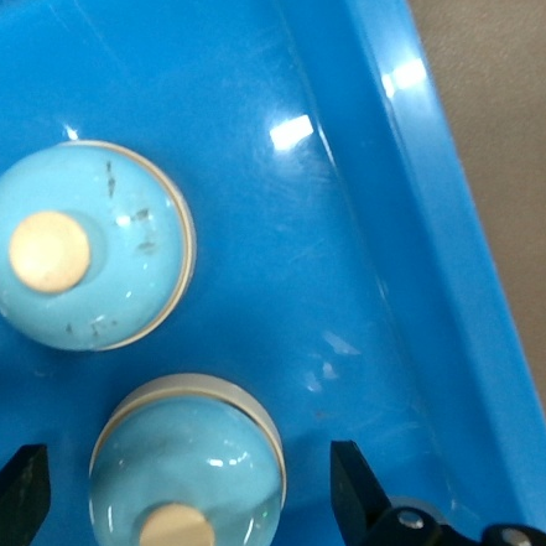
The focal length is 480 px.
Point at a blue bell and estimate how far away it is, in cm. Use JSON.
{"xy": [187, 476], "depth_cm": 13.2}
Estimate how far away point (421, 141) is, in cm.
12.5
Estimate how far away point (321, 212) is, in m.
0.157
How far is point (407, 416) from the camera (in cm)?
16.3
